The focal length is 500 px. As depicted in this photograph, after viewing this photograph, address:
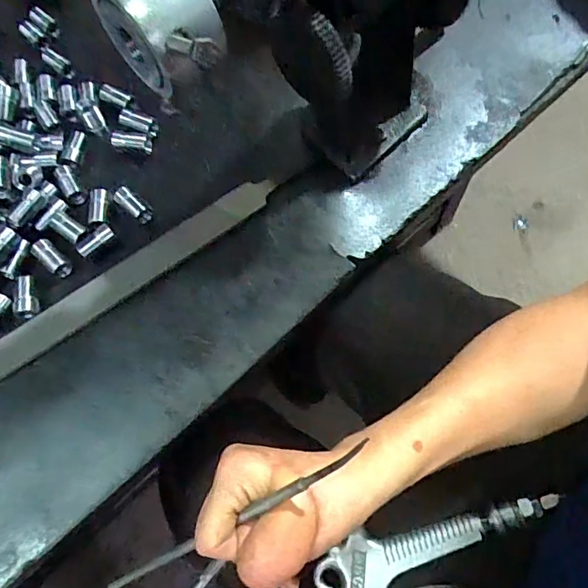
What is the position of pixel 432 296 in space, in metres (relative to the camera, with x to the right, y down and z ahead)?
(0.102, 0.002, 0.372)

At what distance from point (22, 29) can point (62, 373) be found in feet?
0.976

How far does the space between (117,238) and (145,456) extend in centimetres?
14.9

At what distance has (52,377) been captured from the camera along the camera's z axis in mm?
317

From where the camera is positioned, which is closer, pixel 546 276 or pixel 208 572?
pixel 208 572

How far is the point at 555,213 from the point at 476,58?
75.0 centimetres

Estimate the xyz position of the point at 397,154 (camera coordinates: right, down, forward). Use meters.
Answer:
(0.075, -0.101, 0.367)

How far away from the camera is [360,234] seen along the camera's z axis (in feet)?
1.131

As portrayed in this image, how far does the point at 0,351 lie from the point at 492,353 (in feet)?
1.031

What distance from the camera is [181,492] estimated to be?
47.0 centimetres

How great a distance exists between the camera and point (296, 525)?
25.1 centimetres

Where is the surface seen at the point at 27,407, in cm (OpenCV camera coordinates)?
(-16.4, 7.0, 31.0)

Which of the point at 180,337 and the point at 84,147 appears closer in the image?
the point at 180,337

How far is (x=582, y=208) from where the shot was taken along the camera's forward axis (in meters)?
1.040

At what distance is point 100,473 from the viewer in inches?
11.71

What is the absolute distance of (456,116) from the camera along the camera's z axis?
382mm

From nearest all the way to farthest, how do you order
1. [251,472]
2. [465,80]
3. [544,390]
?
[251,472] → [544,390] → [465,80]

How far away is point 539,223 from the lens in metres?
1.034

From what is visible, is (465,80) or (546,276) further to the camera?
(546,276)

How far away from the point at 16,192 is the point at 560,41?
0.430 meters

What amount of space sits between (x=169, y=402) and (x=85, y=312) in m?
0.080

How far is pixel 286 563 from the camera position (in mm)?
246

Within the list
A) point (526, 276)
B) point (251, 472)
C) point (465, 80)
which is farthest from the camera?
point (526, 276)
